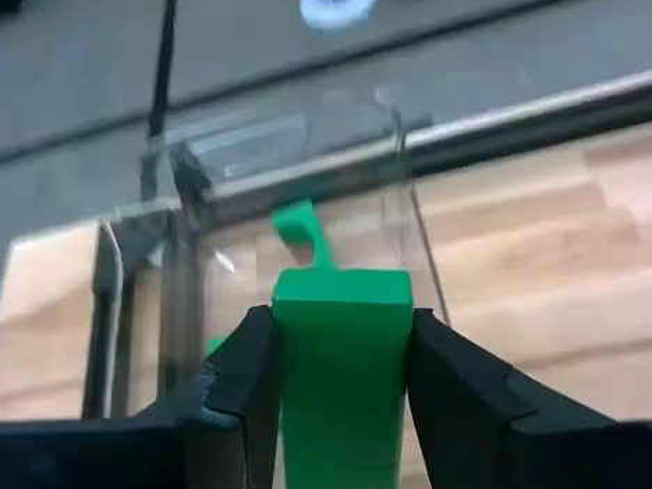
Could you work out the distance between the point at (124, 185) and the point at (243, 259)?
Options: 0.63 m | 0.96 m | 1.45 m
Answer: 1.45 m
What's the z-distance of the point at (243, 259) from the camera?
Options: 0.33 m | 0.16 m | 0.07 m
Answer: 0.33 m
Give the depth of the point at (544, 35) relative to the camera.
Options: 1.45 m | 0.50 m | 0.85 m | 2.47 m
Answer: 1.45 m
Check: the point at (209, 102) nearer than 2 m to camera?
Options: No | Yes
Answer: Yes
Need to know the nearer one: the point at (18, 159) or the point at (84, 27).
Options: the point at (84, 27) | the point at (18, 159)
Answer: the point at (18, 159)
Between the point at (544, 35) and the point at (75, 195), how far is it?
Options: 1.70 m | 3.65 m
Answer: 1.70 m
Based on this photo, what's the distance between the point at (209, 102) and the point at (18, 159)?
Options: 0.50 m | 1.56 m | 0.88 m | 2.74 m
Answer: 0.88 m
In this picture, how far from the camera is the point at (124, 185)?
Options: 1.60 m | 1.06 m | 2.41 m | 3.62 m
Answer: 1.60 m
